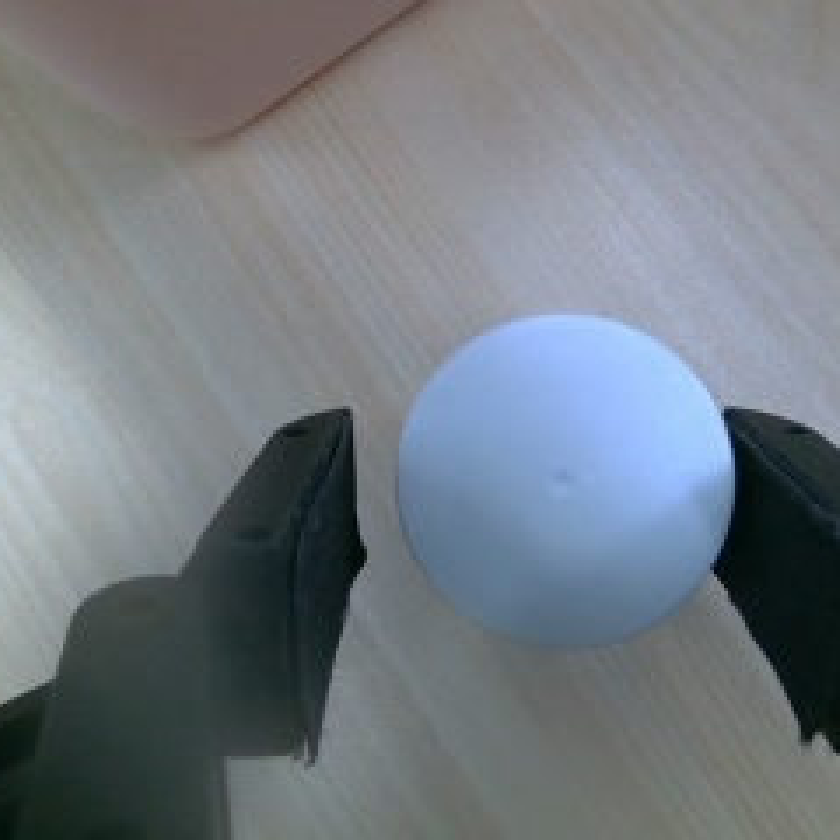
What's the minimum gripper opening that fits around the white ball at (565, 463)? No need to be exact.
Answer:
4 centimetres
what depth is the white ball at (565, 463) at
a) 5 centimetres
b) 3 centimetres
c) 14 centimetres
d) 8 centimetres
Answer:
d) 8 centimetres
